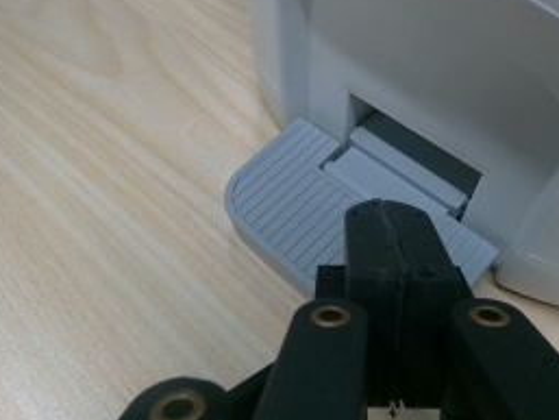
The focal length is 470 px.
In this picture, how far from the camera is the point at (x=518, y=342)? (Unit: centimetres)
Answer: approximately 5.8 cm
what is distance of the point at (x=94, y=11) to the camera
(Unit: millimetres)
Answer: approximately 206 mm
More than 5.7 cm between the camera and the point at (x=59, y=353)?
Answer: yep
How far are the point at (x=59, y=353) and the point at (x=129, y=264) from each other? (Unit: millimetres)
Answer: approximately 26 mm
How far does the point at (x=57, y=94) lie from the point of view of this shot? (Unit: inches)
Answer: approximately 6.9 in
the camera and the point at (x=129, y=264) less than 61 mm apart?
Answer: nope
